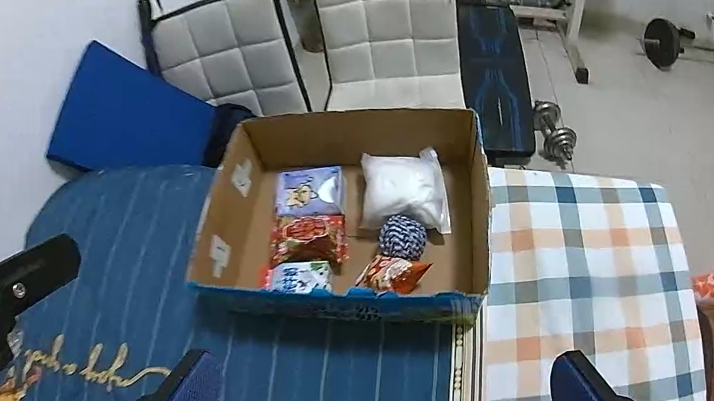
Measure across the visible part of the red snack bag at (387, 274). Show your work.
Actual size ≈ 6.5 cm
Edges: (364, 270), (419, 281)
Apparent size = √((419 − 364)² + (281 − 270)²) = 56 px
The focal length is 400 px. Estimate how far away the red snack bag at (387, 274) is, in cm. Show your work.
Distance from the camera = focal length × actual size ÷ apparent size = 400 × 6.5 ÷ 56 = 46.4 cm
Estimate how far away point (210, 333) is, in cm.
49.8
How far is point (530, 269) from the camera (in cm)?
49.1
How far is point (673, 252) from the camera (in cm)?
47.3
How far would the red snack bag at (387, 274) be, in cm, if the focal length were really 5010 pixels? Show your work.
Distance from the camera = focal length × actual size ÷ apparent size = 5010 × 6.5 ÷ 56 = 581.5 cm
